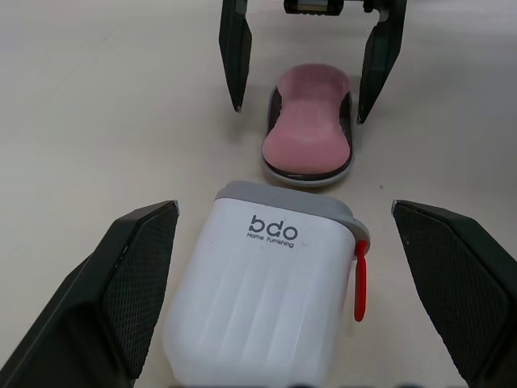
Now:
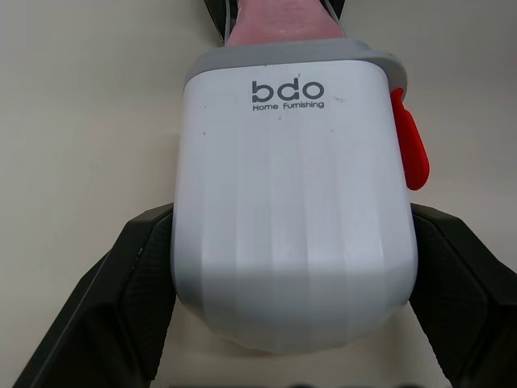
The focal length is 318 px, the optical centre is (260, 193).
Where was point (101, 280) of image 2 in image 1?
on the gripper
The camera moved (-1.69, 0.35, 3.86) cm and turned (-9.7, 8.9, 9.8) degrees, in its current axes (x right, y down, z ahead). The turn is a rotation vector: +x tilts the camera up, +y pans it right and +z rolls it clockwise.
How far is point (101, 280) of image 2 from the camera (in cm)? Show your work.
Match in image 1: it moves with the camera, so can't triangulate
Depth ≈ 6.1 cm
